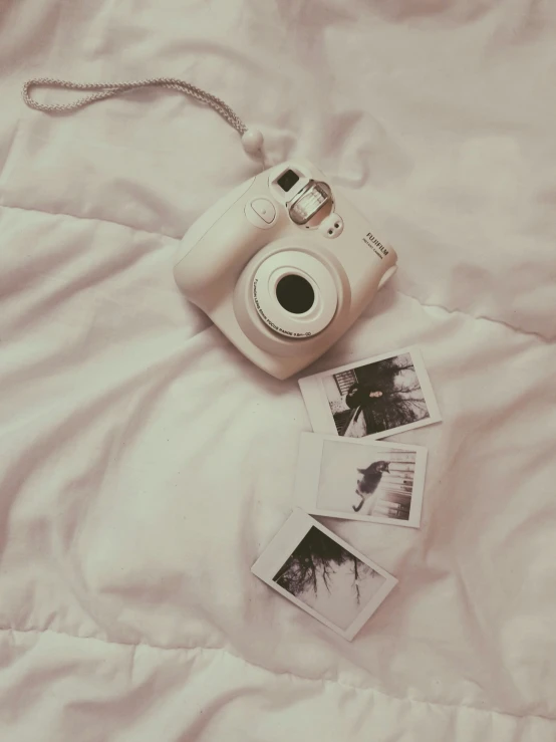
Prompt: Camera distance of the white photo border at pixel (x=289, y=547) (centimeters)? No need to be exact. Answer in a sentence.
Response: The white photo border at pixel (x=289, y=547) has a depth from the camera of 61 centimeters.

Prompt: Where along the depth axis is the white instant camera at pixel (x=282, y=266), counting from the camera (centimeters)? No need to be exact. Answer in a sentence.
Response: Relative to the camera, the white instant camera at pixel (x=282, y=266) sits at a depth of 61 centimeters.

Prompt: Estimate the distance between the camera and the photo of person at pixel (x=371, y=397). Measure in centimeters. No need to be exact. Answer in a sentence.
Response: By my estimate, the photo of person at pixel (x=371, y=397) is 64 centimeters from the camera.

